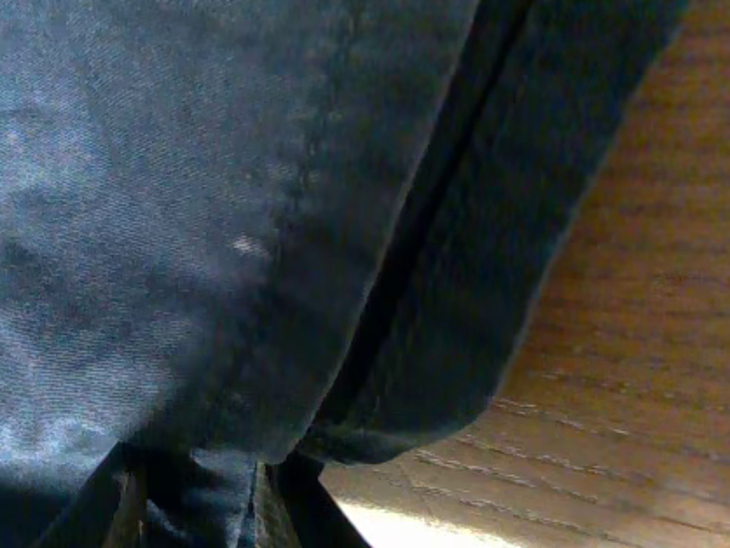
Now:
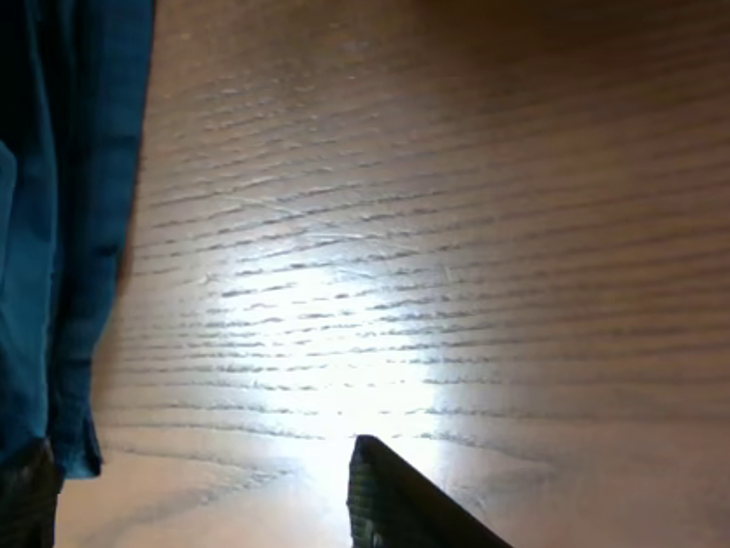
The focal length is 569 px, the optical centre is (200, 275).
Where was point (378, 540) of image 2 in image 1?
on the gripper
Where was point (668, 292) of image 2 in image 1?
out of view
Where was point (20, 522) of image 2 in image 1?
on the gripper
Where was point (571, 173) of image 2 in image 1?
out of view
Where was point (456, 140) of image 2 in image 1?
out of view
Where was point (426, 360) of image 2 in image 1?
out of view
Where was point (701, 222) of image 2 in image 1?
out of view
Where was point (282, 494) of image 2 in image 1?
out of view
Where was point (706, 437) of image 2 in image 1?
out of view
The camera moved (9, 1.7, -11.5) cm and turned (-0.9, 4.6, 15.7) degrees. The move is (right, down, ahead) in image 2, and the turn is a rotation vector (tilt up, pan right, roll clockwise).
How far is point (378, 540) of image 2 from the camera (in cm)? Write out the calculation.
In image 1: it moves with the camera, so can't triangulate
Depth by eye ≈ 8.7 cm
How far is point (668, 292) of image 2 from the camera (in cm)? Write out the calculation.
In image 1: out of view, so can't triangulate
Depth by eye ≈ 14.3 cm
